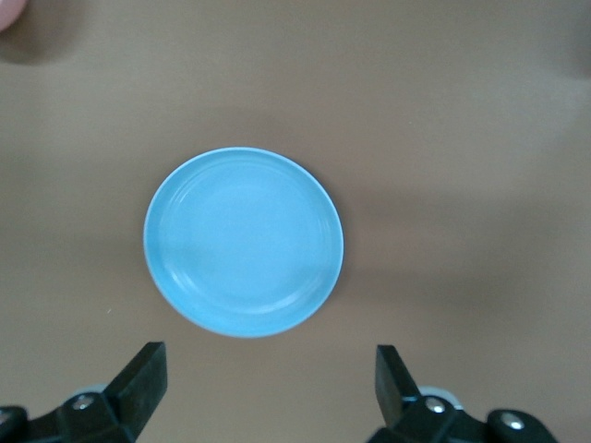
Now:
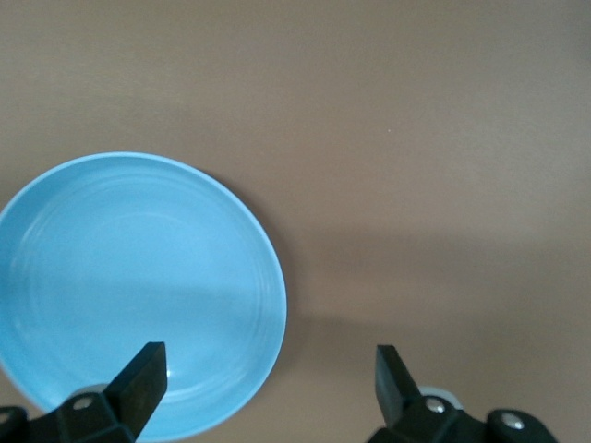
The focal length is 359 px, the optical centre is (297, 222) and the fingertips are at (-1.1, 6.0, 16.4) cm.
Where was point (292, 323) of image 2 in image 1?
[345, 257]
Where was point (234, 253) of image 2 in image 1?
[305, 211]
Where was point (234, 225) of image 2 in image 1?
[306, 192]
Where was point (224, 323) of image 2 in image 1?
[298, 259]
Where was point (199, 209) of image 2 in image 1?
[281, 182]
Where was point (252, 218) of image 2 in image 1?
[319, 186]
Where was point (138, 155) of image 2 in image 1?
[243, 149]
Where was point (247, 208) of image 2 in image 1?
[315, 179]
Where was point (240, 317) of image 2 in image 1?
[309, 255]
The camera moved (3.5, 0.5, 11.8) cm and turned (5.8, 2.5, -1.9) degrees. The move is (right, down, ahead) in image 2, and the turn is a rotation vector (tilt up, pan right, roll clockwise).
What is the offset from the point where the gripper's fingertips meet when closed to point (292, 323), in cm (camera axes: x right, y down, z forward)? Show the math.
Match in image 1: (345, 257)
Lens distortion: small
Corrected for the turn = (345, 257) rotated by (-5.8, -2.5, 1.9) degrees = (328, 295)
Shift in x = 328 - 292 = 36 px
Pixels from centre = 328 - 297 = 31 px
Depth = (focal length * move right - pixels from centre * move ahead) / shift = (359 * 3.5 - 31 * 11.8) / 36 = (1256.5 - 365.8) / 36 = 890.7 / 36 = 24.7 cm
Right of the camera = (x - centre x) * depth / focal length = (292 - 297) * 24.7 / 359 = -0.3 cm
Down from the camera = (y - centre y) * depth / focal length = (323 - 222) * 24.7 / 359 = 6.9 cm
Offset = (right, down, depth) - fingertips = (-0.3, 6.9, 24.7) - (-1.1, 6.0, 16.4) = (0.8, 0.9, 8.3) cm
If I closed now, would that point be between the fingertips? no
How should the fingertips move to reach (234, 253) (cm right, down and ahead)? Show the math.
Match in image 1: (305, 211)
Lens distortion: small
Corrected for the turn = (305, 211) rotated by (-5.8, -2.5, 1.9) degrees = (289, 247)
Shift in x = 289 - 234 = 55 px
Pixels from centre = 289 - 297 = -8 px
Depth = (focal length * move right - pixels from centre * move ahead) / shift = (359 * 3.5 - (-8) * 11.8) / 55 = (1256.5 - (-94.4)) / 55 = 1350.9 / 55 = 24.6 cm
Right of the camera = (x - centre x) * depth / focal length = (234 - 297) * 24.6 / 359 = -4.3 cm
Down from the camera = (y - centre y) * depth / focal length = (253 - 222) * 24.6 / 359 = 2.1 cm
Offset = (right, down, depth) - fingertips = (-4.3, 2.1, 24.6) - (-1.1, 6.0, 16.4) = (-3.2, -3.9, 8.2) cm
If I closed now, would that point be between the fingertips? no
